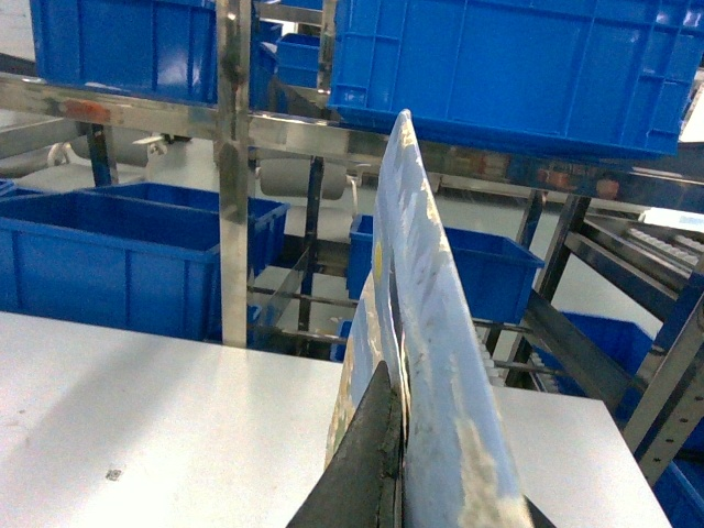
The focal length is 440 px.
Q: how far is the table @ column 164, row 418 from the surface at column 85, row 408 in real life
1: 0.100 m 2: 0.194 m
A: 1
Q: Give the depth of the surface at column 670, row 88 relative to the camera.
1: 0.981 m 2: 0.488 m
A: 2
Q: How far is the table @ column 164, row 418 from where the picture was taken?
1: 0.548 m 2: 1.090 m
A: 1
Q: Estimate depth: the surface at column 56, row 43.
1: 0.780 m 2: 1.357 m 3: 4.109 m 4: 2.361 m
A: 1
Q: Range to the surface at column 441, row 88?
1: 0.492 m 2: 0.840 m
A: 1
